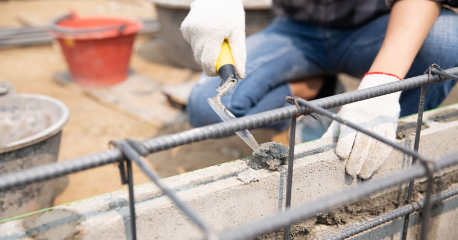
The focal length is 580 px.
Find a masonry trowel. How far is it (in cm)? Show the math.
Position in the image: (225, 88)
Opposite edges: (222, 42), (251, 148)
Size in pixels = sqrt((251 - 222)^2 + (148 - 42)^2) = 110 px
Physical size ≈ 17.3 cm
Depth = focal length * physical size / size in pixels = 580 * 17.3 / 110 = 91.2 cm
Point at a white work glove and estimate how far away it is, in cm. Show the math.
Position in the image: (370, 120)
Opposite edges: (351, 175), (385, 74)
Size in pixels = sqrt((385 - 351)^2 + (175 - 74)^2) = 107 px
Physical size ≈ 16.5 cm
Depth = focal length * physical size / size in pixels = 580 * 16.5 / 107 = 89.4 cm
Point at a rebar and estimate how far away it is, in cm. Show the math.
Position in the image: (162, 187)
Opposite edges: (121, 141), (210, 235)
Size in pixels = sqrt((210 - 121)^2 + (235 - 141)^2) = 129 px
Physical size ≈ 14.3 cm
Depth = focal length * physical size / size in pixels = 580 * 14.3 / 129 = 64.3 cm
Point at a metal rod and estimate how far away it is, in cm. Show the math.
Position in the image: (360, 129)
Opposite edges: (297, 99), (427, 160)
Size in pixels = sqrt((427 - 297)^2 + (160 - 99)^2) = 144 px
Physical size ≈ 18.1 cm
Depth = focal length * physical size / size in pixels = 580 * 18.1 / 144 = 72.9 cm
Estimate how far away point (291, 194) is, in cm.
86.6
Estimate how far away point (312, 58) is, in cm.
119.8
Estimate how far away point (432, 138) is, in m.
0.97
